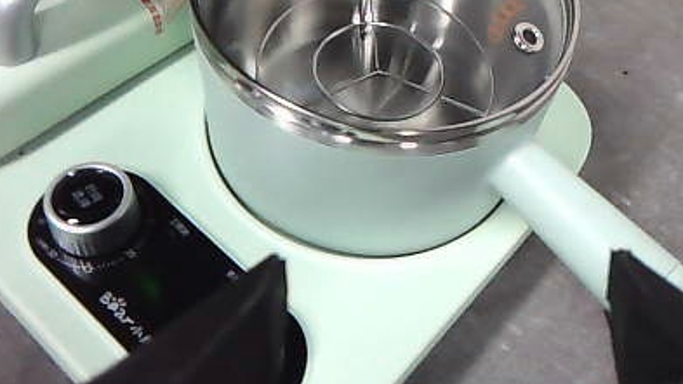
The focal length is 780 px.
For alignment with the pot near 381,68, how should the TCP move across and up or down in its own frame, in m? left by 0.029 m / down by 0.043 m
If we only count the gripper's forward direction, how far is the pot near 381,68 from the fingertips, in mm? 221 mm
